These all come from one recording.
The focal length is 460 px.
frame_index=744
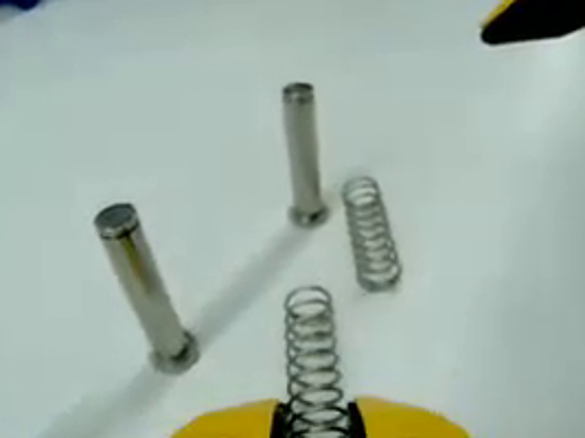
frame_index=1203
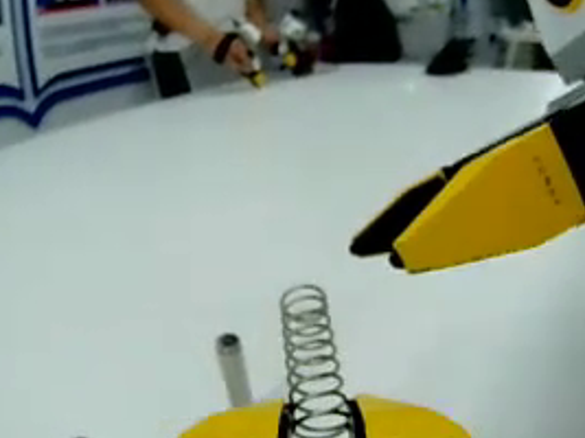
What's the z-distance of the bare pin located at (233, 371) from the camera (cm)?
20.4 centimeters.

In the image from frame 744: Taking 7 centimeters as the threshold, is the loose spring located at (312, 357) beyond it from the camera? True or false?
True.

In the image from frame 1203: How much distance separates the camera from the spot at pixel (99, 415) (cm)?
23.2 centimeters.

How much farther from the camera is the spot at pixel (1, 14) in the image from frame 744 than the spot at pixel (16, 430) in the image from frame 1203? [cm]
146.2 centimeters.

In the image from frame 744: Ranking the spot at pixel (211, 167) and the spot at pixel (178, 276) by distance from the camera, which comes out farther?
The spot at pixel (211, 167).

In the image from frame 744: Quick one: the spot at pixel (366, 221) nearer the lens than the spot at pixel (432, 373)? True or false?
False.

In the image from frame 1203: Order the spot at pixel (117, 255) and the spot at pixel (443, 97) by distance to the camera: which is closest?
The spot at pixel (117, 255).

